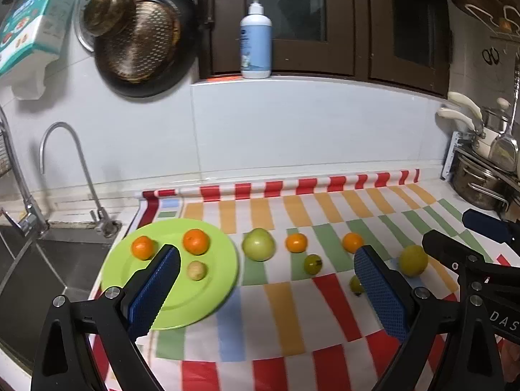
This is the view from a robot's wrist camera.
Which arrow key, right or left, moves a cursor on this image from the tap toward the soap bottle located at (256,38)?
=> right
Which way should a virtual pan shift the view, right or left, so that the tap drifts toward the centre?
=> left
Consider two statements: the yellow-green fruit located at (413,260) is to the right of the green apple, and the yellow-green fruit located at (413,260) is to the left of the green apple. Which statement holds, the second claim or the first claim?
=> the first claim
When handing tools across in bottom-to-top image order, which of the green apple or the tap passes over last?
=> the tap
